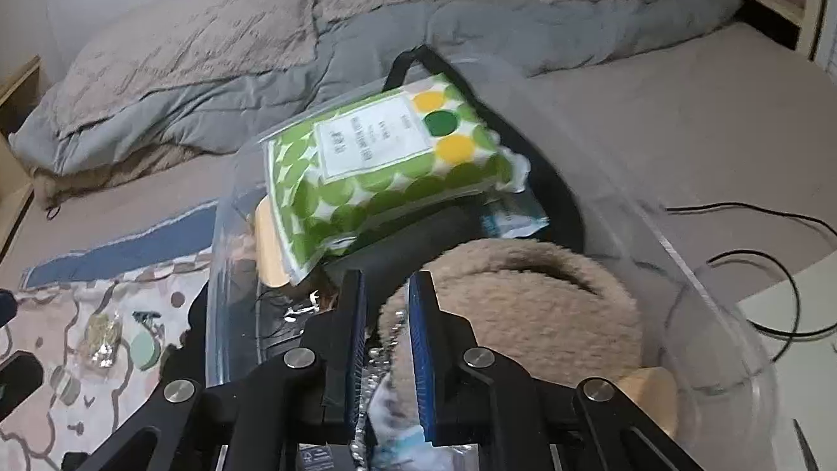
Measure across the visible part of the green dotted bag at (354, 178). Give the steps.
Physical size ≈ 16.1 cm
Edge pixels: (273, 212), (485, 125)
Size in the image = √((485 − 273)² + (212 − 125)²) = 229 px
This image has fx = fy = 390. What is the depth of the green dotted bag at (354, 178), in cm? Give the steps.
Depth = focal length × physical size / size in the image = 390 × 16.1 / 229 = 27.4 cm
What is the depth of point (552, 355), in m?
0.16
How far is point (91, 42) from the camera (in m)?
0.75
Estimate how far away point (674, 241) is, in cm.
36.8
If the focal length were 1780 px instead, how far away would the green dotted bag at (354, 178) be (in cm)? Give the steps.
Depth = focal length × physical size / size in the image = 1780 × 16.1 / 229 = 125.1 cm
